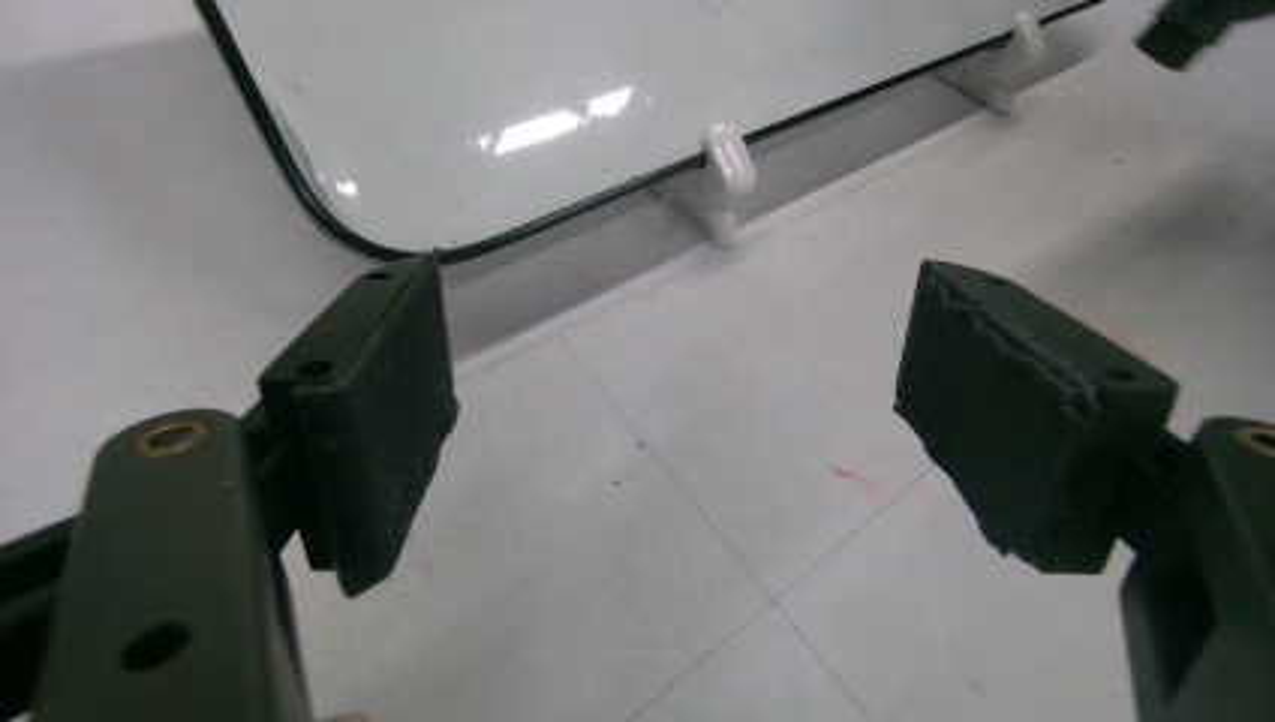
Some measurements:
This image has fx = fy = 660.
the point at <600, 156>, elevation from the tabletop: 3.8cm.
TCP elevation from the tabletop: 6.7cm.
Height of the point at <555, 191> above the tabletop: 3.5cm.
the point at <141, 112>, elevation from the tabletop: 0.0cm.
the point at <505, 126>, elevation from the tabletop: 4.8cm.
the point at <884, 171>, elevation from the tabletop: 0.0cm.
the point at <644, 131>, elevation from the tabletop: 4.0cm.
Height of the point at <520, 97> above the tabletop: 5.2cm.
